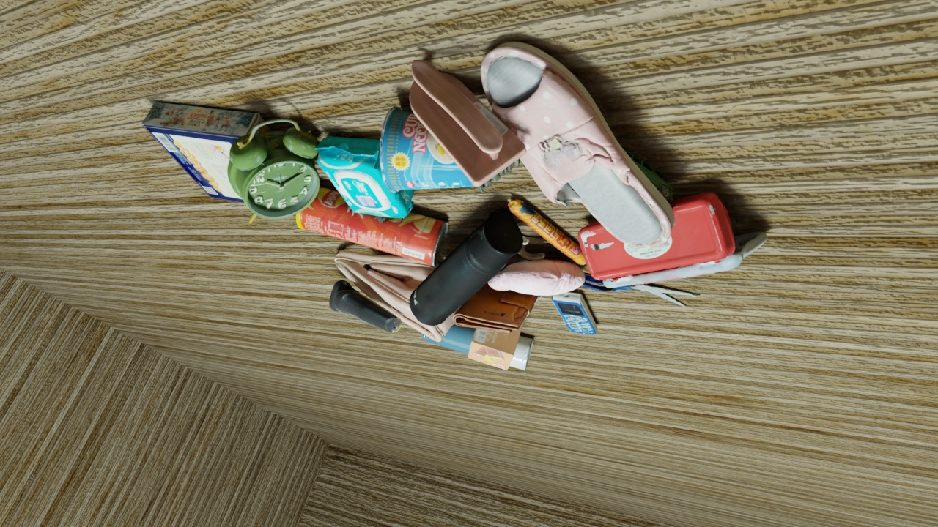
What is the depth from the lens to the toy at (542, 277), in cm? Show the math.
Edge pixels: (489, 280), (584, 279)
True size across the view ≈ 14.0 cm
Apparent size = √((584 - 489)² + (280 - 279)²) = 95 px
Focal length ≈ 670 px
Distance = focal length × true size / apparent size = 670 × 14.0 / 95 = 98.7 cm
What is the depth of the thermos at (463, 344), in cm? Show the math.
Edge pixels: (422, 335), (527, 366)
True size across the view ≈ 21.2 cm
Apparent size = √((527 - 422)² + (366 - 335)²) = 109 px
Distance = focal length × true size / apparent size = 670 × 21.2 / 109 = 130.3 cm
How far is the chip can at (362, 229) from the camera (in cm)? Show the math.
Edge pixels: (308, 207), (441, 244)
True size across the view ≈ 20.4 cm
Apparent size = √((441 - 308)² + (244 - 207)²) = 138 px
Distance = focal length × true size / apparent size = 670 × 20.4 / 138 = 99.0 cm
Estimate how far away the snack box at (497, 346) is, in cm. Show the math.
Edge pixels: (472, 337), (515, 351)
True size across the view ≈ 7.9 cm
Apparent size = √((515 - 472)² + (351 - 337)²) = 45 px
Distance = focal length × true size / apparent size = 670 × 7.9 / 45 = 117.6 cm
